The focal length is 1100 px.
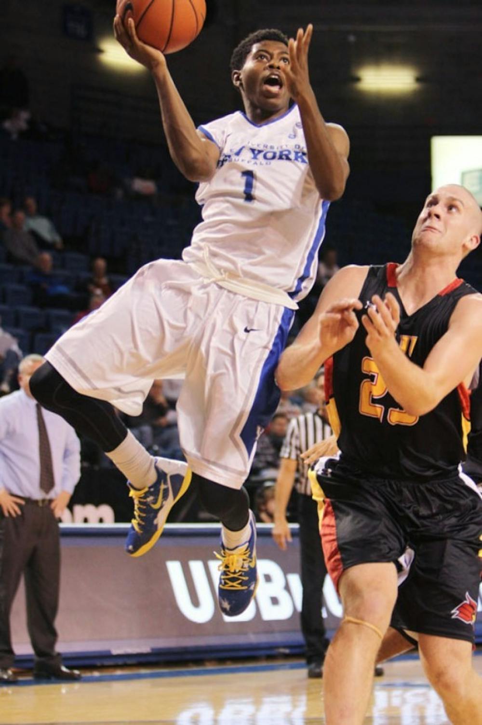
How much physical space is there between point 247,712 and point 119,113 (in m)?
15.1

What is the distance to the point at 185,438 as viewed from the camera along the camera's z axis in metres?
4.41

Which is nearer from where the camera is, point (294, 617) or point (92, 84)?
point (294, 617)

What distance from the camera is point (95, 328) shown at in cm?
436

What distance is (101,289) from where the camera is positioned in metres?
14.0

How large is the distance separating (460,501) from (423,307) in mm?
727

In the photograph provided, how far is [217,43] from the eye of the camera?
20391mm

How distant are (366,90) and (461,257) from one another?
56.6ft

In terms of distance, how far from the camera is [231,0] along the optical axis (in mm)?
19891

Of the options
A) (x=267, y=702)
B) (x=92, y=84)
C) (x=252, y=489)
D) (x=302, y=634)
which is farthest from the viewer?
(x=92, y=84)

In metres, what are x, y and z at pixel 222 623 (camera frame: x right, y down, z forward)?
(-0.15, 2.09, 8.84)

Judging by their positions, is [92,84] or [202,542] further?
[92,84]

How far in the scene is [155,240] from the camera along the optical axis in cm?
1645

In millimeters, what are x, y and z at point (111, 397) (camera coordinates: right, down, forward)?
(-522, 142, 4418)

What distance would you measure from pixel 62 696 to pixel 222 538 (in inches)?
103

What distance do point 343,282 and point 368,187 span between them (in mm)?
17372

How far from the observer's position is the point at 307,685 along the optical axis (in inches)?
292

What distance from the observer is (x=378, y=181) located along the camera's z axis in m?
21.2

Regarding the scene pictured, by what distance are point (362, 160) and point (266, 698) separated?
15.7 metres

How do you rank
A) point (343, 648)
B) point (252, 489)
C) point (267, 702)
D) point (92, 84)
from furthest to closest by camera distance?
point (92, 84), point (252, 489), point (267, 702), point (343, 648)

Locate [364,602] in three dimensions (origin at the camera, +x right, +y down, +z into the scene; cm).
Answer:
(41, 80, 368)

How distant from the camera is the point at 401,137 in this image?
69.1 ft

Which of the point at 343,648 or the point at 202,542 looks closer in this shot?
the point at 343,648
